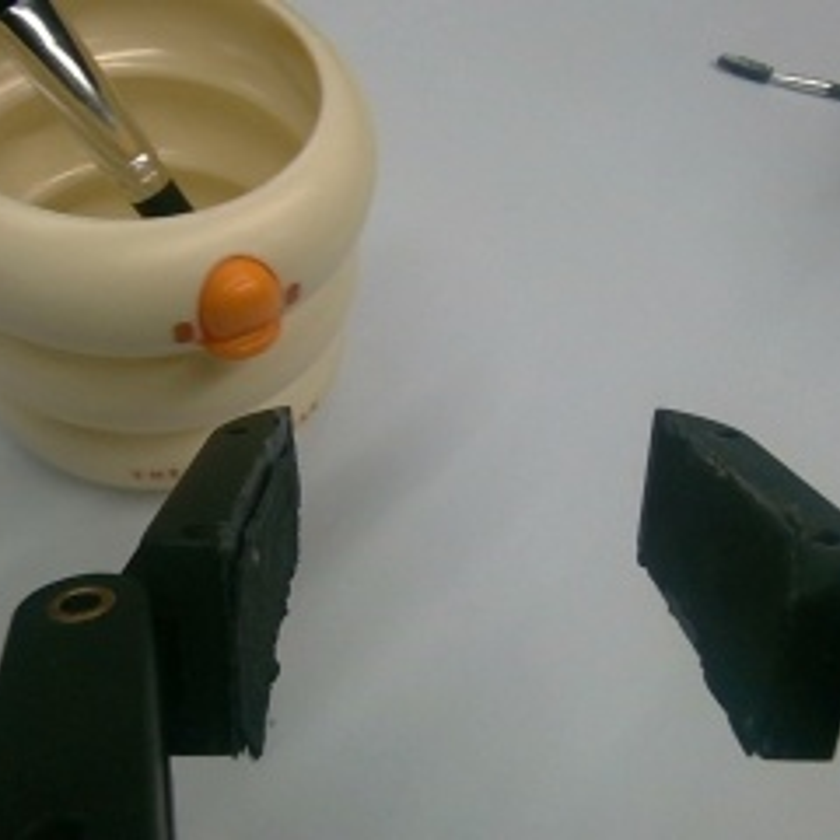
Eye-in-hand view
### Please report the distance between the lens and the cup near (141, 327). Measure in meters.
About 0.138 m from the camera.

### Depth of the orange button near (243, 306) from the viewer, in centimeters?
14.0 cm.

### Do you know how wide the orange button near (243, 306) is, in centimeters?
Somewhere near 1.5 cm.

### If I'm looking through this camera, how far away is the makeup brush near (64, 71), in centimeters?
Estimated at 15.7 cm.

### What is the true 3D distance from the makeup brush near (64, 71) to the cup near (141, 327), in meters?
Roughly 0.063 m.

